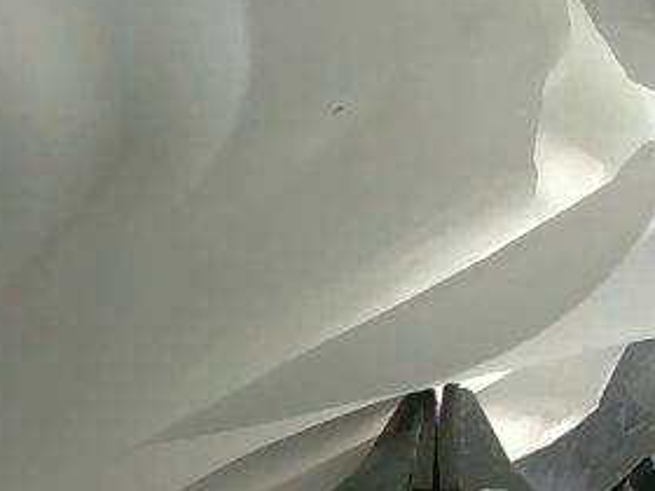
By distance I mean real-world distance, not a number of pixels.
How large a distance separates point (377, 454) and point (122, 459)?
0.094 metres

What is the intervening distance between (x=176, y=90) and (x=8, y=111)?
0.036m

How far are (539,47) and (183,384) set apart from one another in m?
0.137

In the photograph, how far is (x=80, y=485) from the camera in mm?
183

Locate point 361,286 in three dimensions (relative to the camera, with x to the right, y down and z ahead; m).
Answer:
(0.009, 0.010, 0.223)

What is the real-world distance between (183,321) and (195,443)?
26 millimetres

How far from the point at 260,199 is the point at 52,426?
0.064 metres

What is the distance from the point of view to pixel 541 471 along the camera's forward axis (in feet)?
1.211

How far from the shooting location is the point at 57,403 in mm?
174

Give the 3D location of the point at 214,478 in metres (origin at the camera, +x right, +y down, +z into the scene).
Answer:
(-0.024, 0.050, 0.197)

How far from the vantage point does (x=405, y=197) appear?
0.230m

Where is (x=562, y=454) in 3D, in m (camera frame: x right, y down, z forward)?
(0.102, 0.091, 0.383)

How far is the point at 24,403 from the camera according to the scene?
0.553 feet

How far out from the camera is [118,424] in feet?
0.611

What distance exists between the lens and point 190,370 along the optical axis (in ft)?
0.644

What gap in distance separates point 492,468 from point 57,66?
0.099m

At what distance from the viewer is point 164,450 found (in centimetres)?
19.3

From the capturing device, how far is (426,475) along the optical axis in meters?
0.103
